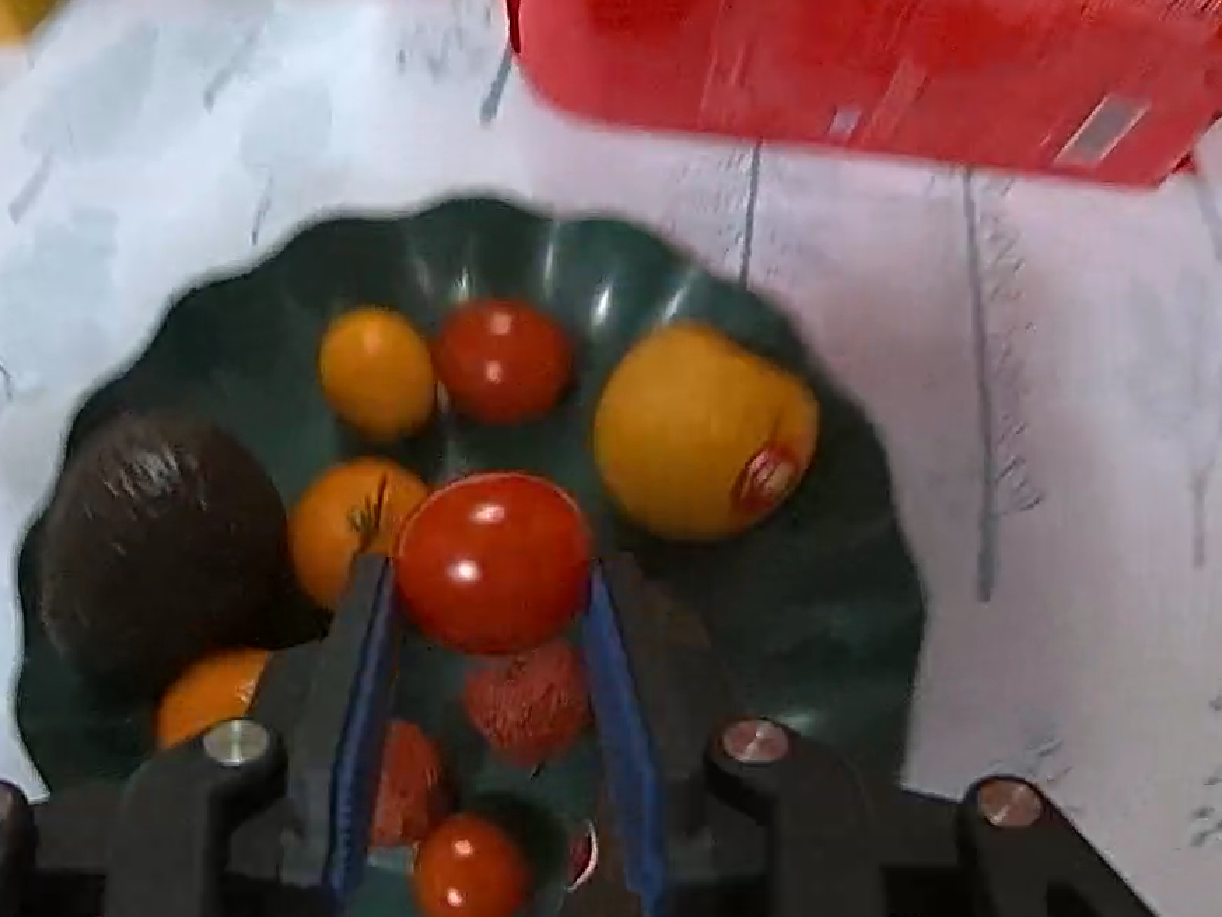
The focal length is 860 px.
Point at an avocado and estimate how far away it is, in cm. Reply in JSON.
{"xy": [164, 527], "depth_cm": 18.6}
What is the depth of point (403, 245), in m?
0.26
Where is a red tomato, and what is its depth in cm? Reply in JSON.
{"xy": [490, 564], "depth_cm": 11.3}
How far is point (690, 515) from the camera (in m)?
0.20
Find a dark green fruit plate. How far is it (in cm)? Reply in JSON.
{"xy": [809, 602], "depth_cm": 20.7}
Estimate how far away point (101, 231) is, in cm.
30.0
